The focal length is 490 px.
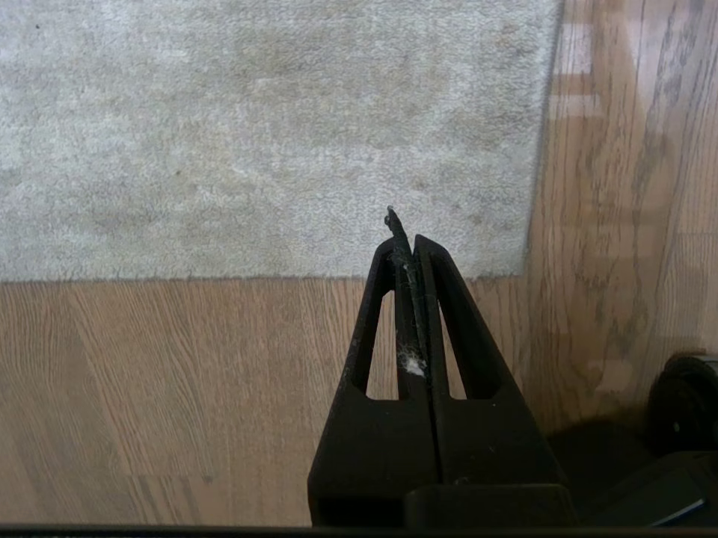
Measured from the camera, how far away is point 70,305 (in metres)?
0.540

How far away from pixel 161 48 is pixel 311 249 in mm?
222

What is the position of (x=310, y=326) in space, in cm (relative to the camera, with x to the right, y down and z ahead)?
(-5.3, 6.4, 53.6)

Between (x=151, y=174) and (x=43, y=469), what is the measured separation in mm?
448

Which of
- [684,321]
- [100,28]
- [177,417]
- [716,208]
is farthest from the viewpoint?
[177,417]

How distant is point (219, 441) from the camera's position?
0.602 m

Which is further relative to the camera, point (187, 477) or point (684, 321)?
point (187, 477)

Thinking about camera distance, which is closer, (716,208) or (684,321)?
(716,208)

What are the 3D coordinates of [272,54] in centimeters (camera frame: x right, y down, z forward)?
(-7.5, -18.6, 42.4)

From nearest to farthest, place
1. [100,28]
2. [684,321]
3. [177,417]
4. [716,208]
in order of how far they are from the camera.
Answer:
[100,28]
[716,208]
[684,321]
[177,417]

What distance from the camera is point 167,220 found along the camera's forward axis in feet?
1.603

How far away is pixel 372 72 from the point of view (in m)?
0.426

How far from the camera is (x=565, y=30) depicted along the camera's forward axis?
41.6 centimetres

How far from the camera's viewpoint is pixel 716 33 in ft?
1.347

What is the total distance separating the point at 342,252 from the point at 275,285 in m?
0.085

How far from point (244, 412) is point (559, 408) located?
1.228 ft

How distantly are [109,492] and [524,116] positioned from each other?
2.235 feet

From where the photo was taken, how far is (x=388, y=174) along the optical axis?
45.7cm

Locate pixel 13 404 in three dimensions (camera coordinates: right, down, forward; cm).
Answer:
(-42.7, 16.8, 60.2)

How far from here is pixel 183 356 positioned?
557 millimetres

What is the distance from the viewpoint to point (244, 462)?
613 millimetres

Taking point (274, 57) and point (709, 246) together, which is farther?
point (709, 246)

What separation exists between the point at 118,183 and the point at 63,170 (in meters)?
0.053
